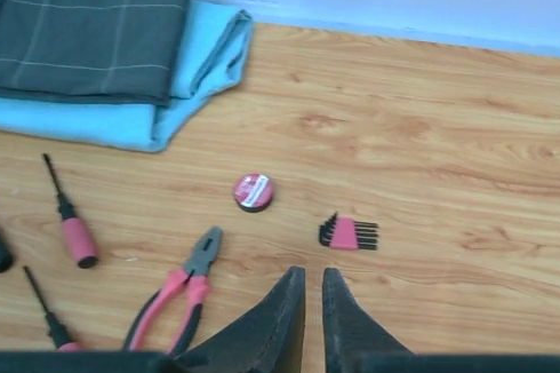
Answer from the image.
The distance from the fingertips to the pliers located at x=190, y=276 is 320 millimetres.
